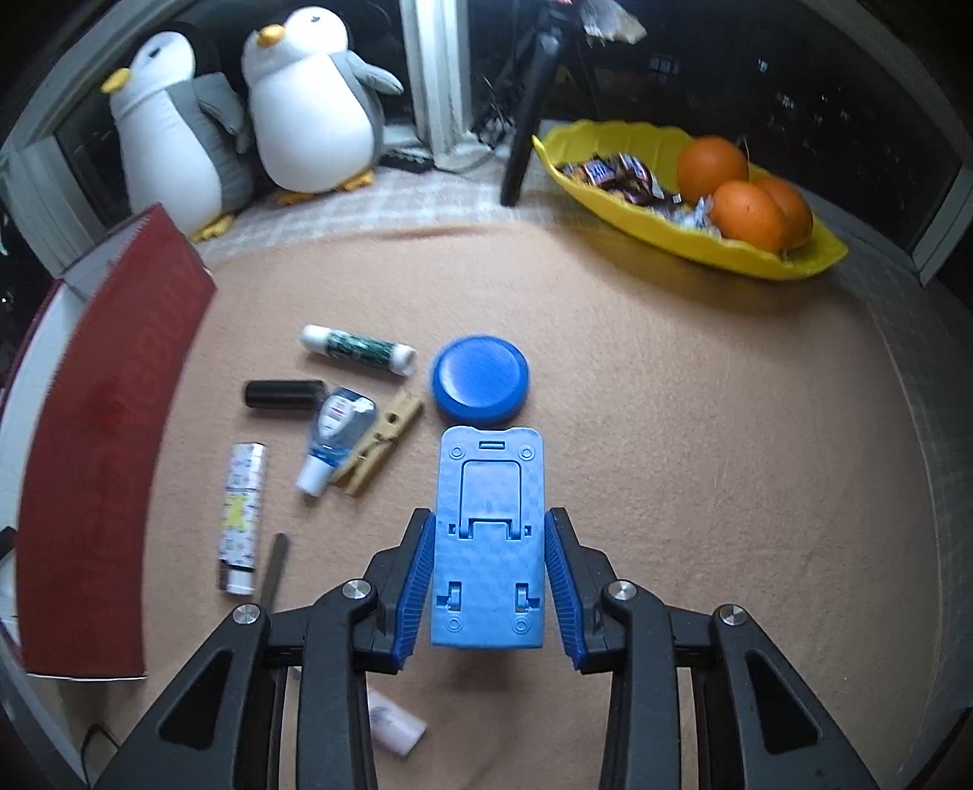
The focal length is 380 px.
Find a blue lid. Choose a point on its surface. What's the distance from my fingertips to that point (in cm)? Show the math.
Where the fingertips would meet: at (491, 525), depth ≈ 12.9 cm
Blue lid: at (481, 377), depth ≈ 18.6 cm
Forward = object depth - fingertip depth = 18.6 - 12.9 = 5.7 cm
Right of the fingertips ≈ -0.5 cm
Down from the fingertips ≈ -5.9 cm
Straight-line distance = sqrt(forward^2 + right^2 + down^2) = sqrt(5.7^2 + (-0.5)^2 + (-5.9)^2) = 8.2 cm
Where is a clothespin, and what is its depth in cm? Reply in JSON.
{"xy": [373, 448], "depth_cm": 17.3}
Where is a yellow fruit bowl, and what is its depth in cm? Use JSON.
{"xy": [579, 141], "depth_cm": 26.1}
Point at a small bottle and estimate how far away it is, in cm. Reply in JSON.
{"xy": [346, 415], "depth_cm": 17.3}
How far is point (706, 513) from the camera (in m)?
0.165
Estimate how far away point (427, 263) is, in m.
0.241
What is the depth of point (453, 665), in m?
0.140
